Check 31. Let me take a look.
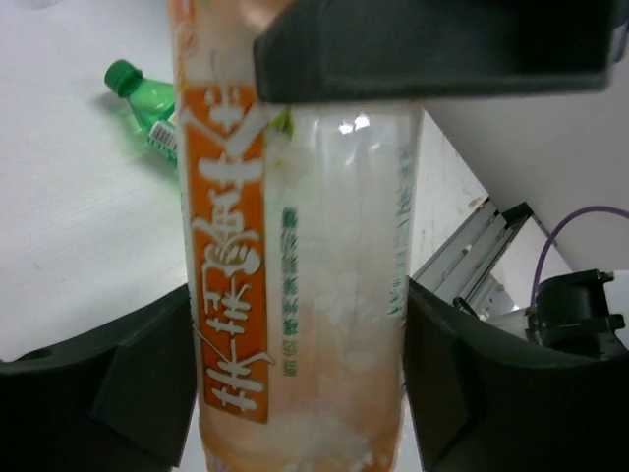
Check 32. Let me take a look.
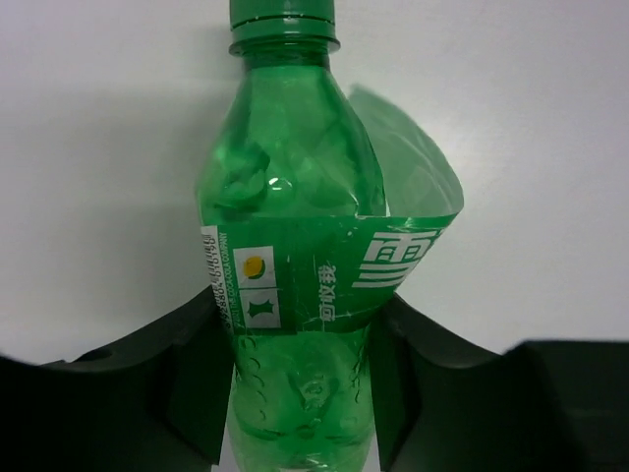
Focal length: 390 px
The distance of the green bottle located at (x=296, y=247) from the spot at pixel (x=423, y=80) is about 4.1 inches.
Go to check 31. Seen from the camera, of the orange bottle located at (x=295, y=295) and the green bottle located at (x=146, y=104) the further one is the green bottle.
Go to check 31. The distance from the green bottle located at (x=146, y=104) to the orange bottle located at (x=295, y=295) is 12.3 inches.
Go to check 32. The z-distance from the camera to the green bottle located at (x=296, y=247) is 3.5 inches.
